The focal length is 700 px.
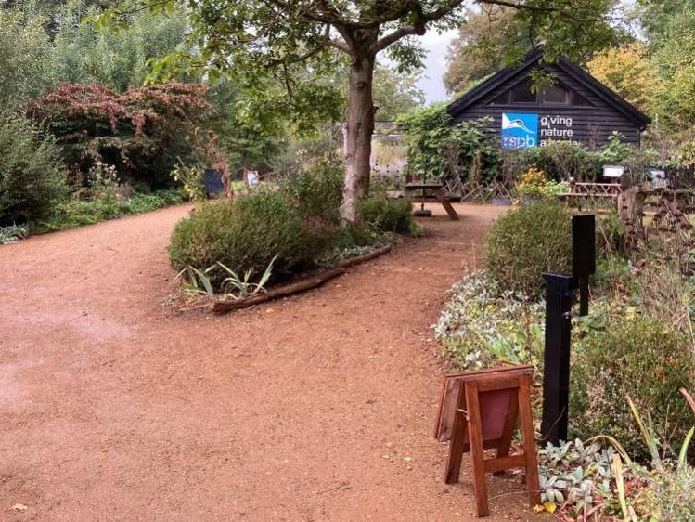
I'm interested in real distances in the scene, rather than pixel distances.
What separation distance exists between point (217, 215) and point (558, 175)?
1543cm

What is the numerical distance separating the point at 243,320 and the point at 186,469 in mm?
3129

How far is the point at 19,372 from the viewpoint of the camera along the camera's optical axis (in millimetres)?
5874

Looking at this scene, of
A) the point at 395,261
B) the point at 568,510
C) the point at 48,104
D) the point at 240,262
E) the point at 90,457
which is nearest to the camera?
the point at 568,510

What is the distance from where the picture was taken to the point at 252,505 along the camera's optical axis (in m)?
3.53

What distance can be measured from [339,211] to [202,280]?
2.58 meters

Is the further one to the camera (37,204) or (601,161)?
(601,161)

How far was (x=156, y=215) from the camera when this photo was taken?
15.9 m

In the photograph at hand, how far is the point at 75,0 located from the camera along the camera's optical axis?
78.9 ft

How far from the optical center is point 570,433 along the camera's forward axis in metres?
3.85

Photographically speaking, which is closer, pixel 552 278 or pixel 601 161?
pixel 552 278

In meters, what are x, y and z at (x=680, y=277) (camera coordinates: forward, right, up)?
(5.07, 2.45, -0.12)

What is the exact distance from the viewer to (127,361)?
6099 millimetres

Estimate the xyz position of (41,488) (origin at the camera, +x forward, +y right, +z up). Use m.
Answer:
(3.81, -1.63, -1.21)

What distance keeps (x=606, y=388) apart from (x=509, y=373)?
675mm

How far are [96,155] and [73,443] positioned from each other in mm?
14467

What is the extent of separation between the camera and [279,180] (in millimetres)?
10127

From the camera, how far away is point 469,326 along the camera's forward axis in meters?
5.85

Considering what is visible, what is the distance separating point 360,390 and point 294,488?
155 centimetres

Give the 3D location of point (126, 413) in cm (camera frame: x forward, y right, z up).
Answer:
(491, -152, -106)

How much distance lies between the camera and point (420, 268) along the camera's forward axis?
8.76 meters

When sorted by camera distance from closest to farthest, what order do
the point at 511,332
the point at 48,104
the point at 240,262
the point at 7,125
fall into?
the point at 511,332
the point at 240,262
the point at 7,125
the point at 48,104

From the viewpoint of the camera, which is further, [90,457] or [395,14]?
[395,14]
